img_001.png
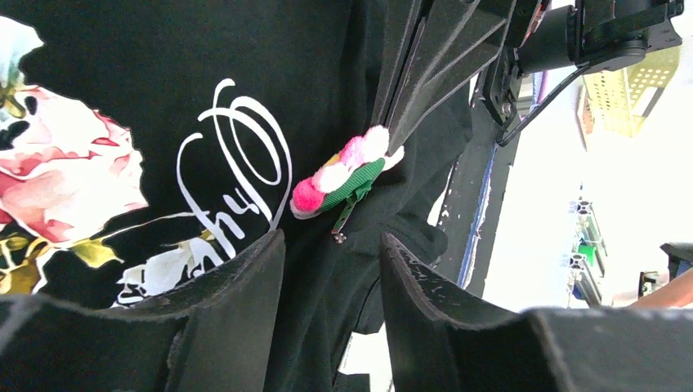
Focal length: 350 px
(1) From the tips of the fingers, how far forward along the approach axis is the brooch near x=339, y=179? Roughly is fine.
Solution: 2 centimeters.
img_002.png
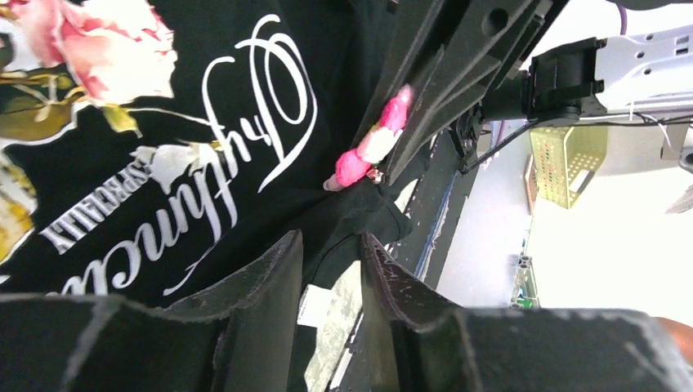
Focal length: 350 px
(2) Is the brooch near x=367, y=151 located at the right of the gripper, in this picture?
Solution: Yes.
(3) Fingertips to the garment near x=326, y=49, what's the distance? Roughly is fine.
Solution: 14 centimeters.
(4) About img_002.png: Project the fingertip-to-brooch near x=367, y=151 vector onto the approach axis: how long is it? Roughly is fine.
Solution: 4 centimeters.
